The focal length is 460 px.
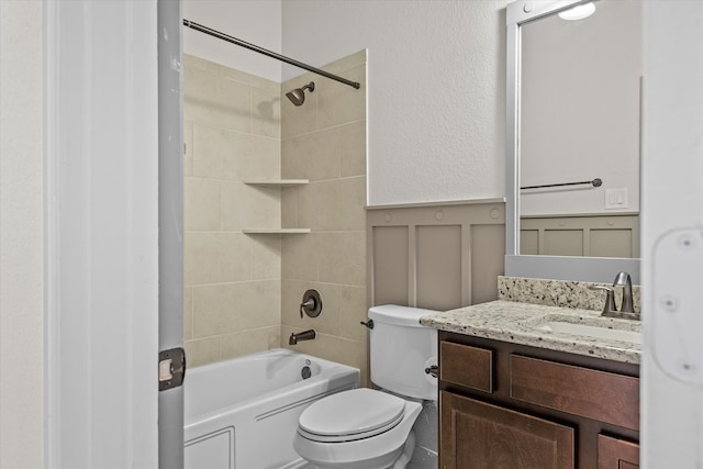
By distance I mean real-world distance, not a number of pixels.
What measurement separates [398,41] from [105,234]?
191 centimetres

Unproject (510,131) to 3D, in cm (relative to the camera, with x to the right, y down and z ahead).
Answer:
(61, -40, 177)

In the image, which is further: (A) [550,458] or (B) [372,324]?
(B) [372,324]

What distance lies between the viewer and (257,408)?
6.23 ft

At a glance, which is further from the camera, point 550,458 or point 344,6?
point 344,6

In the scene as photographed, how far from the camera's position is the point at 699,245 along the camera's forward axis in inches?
12.6

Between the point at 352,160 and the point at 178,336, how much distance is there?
1811 millimetres

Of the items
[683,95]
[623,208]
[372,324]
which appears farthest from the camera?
[372,324]

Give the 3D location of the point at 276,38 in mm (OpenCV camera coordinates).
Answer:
(-460, -1197, 2805)

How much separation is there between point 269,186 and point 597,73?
1776mm

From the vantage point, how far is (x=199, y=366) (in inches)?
94.3

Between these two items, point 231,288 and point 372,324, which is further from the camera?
point 231,288

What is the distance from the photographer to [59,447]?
1.95 feet

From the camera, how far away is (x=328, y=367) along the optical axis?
2.40 m

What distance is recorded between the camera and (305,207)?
265cm

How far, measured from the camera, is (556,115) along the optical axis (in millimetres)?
1697

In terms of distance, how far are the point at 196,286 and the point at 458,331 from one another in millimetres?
1545

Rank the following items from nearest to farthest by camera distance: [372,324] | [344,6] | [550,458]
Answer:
[550,458] < [372,324] < [344,6]

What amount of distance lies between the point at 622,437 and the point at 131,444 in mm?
1033

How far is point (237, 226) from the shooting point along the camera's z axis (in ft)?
8.52

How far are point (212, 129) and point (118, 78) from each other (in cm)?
194

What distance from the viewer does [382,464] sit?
1.65m

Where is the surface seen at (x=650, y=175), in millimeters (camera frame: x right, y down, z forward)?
(225, -45, 344)
